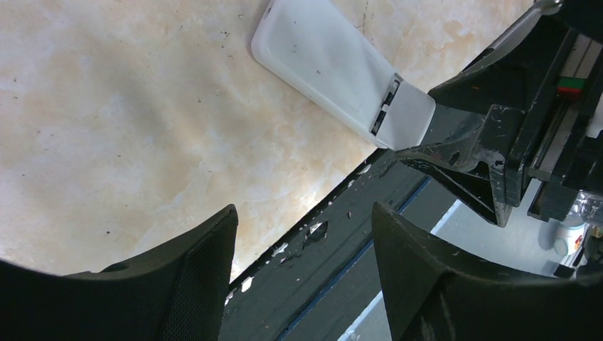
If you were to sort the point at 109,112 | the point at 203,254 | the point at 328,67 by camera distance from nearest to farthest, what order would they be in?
the point at 203,254
the point at 109,112
the point at 328,67

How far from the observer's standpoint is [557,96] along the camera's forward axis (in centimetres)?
10.4

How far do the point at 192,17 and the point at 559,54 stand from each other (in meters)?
0.16

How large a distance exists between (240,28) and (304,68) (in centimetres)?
4.2

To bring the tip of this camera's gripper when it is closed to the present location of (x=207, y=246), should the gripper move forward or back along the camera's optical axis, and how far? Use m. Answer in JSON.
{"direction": "back", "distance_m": 0.050}

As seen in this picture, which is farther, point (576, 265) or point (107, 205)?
point (576, 265)

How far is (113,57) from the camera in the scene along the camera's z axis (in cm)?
14.2

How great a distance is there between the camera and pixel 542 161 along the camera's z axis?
102 millimetres

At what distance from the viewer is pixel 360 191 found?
0.25 m

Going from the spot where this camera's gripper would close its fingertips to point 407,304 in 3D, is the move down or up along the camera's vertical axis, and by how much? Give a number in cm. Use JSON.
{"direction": "down", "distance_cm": 2.4}

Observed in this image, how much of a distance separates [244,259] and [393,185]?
5.71 inches

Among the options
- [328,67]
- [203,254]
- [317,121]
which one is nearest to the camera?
[203,254]

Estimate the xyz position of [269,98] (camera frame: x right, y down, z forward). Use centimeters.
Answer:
(-2.3, -4.5, 19.1)

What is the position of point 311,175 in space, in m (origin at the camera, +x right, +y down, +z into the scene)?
(0.004, 0.003, 0.223)

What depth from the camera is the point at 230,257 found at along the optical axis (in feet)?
0.43

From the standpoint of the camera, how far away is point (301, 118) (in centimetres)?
20.8

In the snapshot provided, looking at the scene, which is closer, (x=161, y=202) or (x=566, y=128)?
(x=566, y=128)

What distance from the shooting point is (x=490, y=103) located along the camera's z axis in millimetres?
195

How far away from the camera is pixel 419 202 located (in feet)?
0.97

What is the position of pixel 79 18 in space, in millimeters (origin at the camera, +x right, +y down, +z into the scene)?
(-99, -66, 132)

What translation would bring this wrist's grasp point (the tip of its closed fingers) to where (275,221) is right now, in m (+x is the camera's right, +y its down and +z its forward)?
(-0.021, 0.016, 0.064)

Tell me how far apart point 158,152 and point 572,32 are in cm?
18.4

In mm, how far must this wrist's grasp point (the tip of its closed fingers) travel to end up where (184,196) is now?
74

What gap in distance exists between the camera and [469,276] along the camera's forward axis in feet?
0.22

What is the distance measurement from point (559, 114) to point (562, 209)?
58mm

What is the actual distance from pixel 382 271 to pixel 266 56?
0.13m
